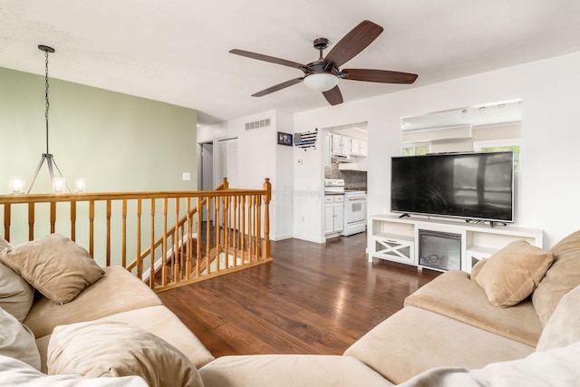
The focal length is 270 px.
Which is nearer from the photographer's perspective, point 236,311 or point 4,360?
point 4,360

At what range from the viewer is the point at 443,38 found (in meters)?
2.56

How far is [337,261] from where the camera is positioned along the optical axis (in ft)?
12.7

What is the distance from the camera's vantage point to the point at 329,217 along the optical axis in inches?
208

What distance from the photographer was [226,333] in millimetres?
1998

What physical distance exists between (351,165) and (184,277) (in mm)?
4384

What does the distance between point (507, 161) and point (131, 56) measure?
172 inches

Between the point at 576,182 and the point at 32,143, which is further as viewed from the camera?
the point at 32,143

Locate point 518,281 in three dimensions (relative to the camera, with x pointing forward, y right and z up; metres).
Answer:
(1.49, 1.25, -0.48)

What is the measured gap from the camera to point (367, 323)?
2.16 metres

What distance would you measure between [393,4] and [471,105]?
80.8 inches

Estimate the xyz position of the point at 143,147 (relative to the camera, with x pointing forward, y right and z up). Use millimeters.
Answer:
(4566, -2459, 777)

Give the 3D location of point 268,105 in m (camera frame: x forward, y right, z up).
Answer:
(4.87, -0.38, 1.58)

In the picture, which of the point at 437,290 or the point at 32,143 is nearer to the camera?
the point at 437,290

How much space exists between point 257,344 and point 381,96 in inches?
150

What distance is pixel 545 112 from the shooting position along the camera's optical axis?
3002 millimetres

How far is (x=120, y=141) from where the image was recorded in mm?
4328

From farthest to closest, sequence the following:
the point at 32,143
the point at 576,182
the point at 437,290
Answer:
the point at 32,143 > the point at 576,182 > the point at 437,290

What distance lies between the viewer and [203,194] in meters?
3.02

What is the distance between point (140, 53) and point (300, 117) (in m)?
3.02

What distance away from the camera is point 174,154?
195 inches

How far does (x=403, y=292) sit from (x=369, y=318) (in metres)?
0.76

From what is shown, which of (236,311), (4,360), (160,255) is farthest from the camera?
(160,255)
